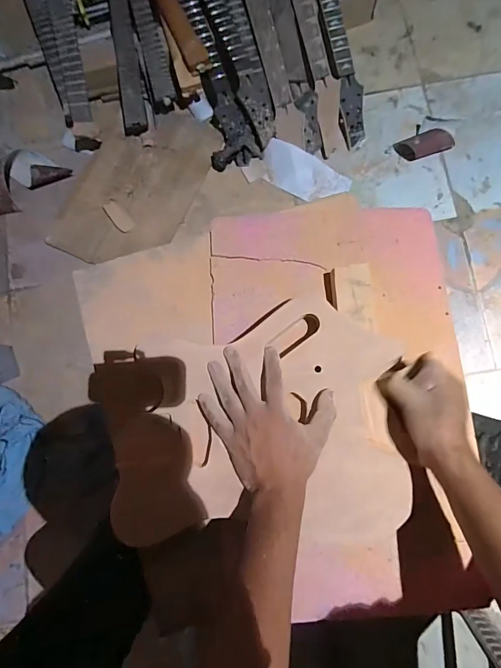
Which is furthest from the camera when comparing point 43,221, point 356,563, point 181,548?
point 43,221

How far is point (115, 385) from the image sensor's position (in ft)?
1.792

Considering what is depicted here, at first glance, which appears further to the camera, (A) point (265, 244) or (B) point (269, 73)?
(B) point (269, 73)

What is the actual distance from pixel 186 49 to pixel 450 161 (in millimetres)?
744

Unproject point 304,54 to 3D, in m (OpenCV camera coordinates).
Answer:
(0.141, -0.722, 0.964)

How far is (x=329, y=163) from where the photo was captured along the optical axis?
995 mm

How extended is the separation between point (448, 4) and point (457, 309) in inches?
35.79

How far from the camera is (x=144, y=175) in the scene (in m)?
1.025

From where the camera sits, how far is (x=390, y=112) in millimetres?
1014

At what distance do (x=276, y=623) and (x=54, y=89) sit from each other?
1.357 meters

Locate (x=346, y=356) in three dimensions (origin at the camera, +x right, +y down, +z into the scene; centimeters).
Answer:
(12.1, 2.8, 46.3)

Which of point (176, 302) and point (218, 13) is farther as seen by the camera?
point (218, 13)

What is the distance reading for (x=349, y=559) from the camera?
0.469 meters

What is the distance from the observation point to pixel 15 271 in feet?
3.405

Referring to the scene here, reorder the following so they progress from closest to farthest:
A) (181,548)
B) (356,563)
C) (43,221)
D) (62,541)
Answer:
(356,563) → (181,548) → (62,541) → (43,221)

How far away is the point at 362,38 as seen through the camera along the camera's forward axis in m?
1.052

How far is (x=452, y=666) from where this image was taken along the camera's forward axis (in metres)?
0.784

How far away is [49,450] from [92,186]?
2.261 feet

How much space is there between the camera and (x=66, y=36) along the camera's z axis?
1.021 metres

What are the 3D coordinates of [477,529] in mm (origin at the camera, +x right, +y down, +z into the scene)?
(211, 182, 341)

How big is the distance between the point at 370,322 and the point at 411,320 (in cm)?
6.3

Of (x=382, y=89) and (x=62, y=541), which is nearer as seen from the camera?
(x=62, y=541)

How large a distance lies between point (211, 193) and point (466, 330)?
746 millimetres
